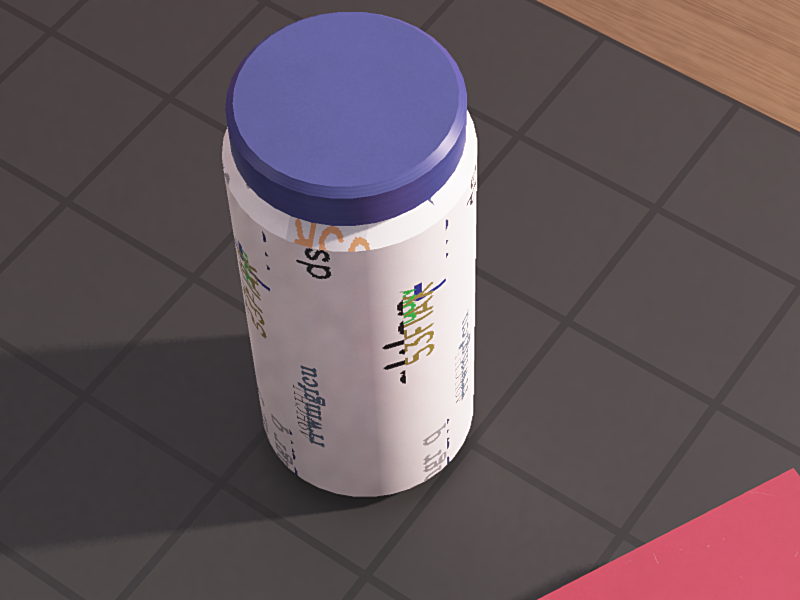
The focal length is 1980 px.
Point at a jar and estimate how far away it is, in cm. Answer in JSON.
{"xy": [356, 247], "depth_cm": 48.0}
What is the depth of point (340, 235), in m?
0.479
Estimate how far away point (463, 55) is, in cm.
68.6
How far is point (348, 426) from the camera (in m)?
0.549
